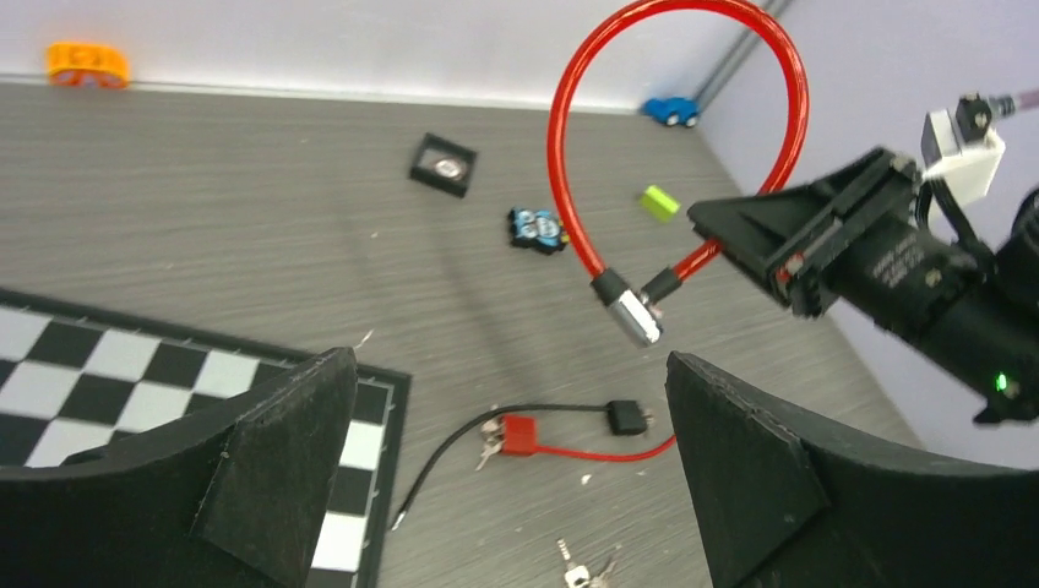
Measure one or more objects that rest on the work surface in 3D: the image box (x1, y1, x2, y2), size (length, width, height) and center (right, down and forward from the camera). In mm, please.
blue toy car: [507, 207, 569, 255]; [70, 53, 20]; [21, -71, 630] mm
black square box: [409, 134, 478, 197]; [70, 70, 16]; [-91, -153, 636] mm

